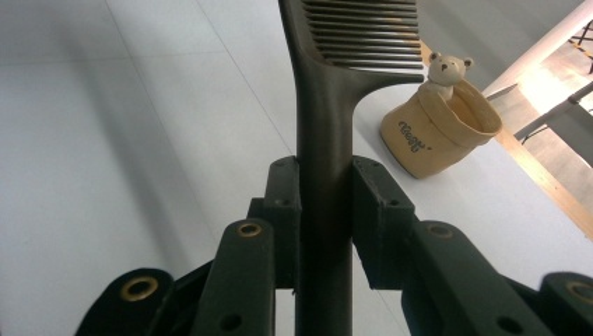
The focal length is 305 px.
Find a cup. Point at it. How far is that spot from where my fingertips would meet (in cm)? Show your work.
Where the fingertips would meet: at (320, 185), depth ≈ 11.2 cm
Cup: at (436, 133), depth ≈ 26.6 cm
Forward = object depth - fingertip depth = 26.6 - 11.2 = 15.4 cm
Right of the fingertips ≈ 11.5 cm
Down from the fingertips ≈ -3.6 cm
Total distance = sqrt(forward^2 + right^2 + down^2) = sqrt(15.4^2 + 11.5^2 + (-3.6)^2) = 19.6 cm
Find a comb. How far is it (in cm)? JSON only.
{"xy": [322, 105], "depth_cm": 8.6}
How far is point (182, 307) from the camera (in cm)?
6.3
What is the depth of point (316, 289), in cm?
8.4
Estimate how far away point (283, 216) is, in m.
0.07
